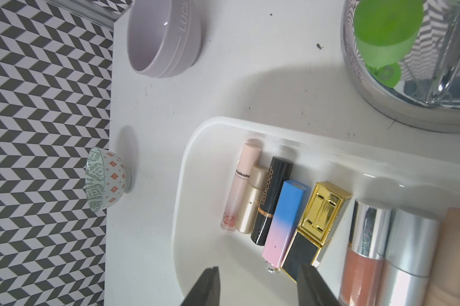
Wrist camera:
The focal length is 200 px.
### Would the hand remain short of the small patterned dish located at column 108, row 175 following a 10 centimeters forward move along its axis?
Yes

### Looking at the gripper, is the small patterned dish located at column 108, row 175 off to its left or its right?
Left

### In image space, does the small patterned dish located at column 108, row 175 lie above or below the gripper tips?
Above

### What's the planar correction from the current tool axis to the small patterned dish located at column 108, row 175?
25.2 centimeters to the left and 10.0 centimeters down

